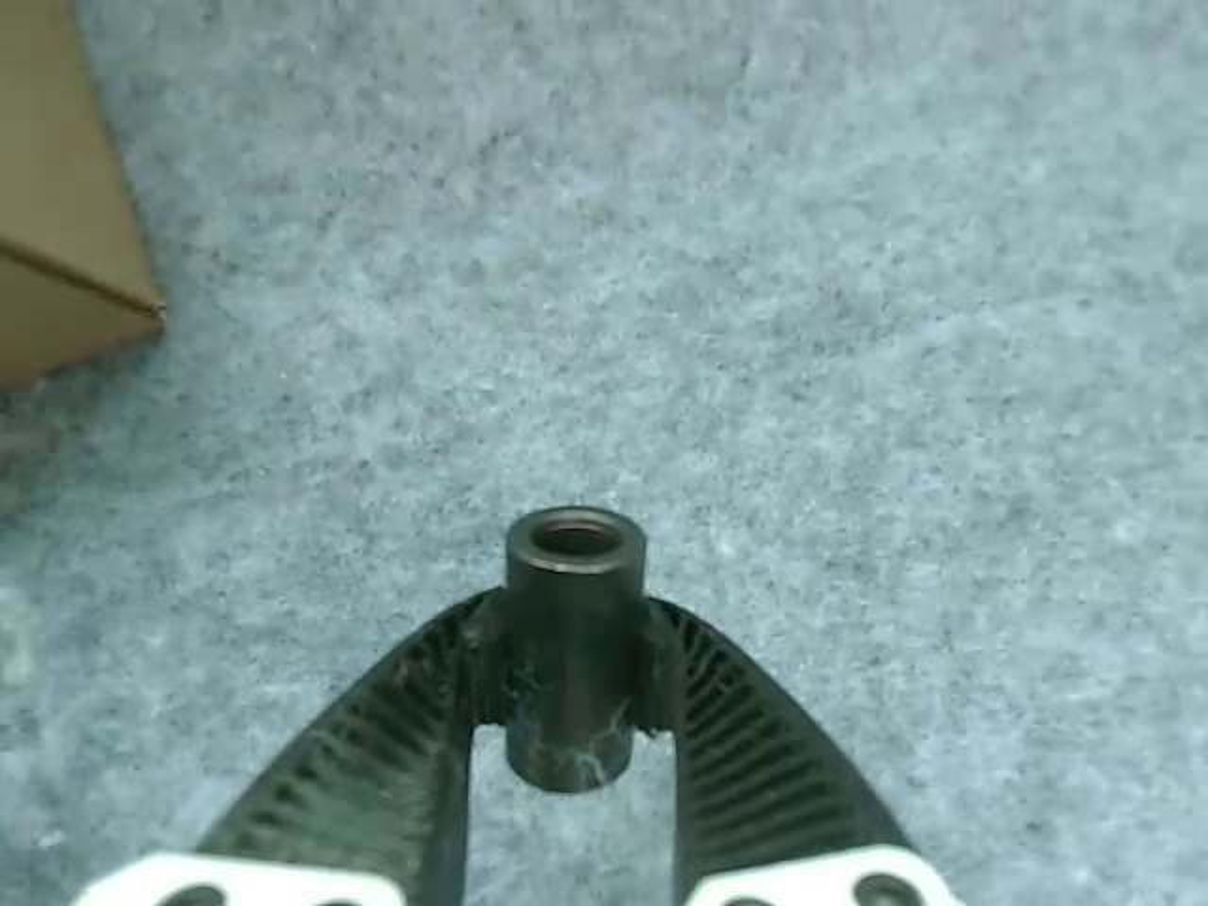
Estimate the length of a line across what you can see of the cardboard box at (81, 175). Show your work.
True size ≈ 6.9 cm
Opposite edges: (81, 46), (81, 357)
Apparent size = 357 - 46 = 311 px
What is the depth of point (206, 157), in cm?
18.1
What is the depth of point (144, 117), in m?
0.184
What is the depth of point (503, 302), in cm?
17.1
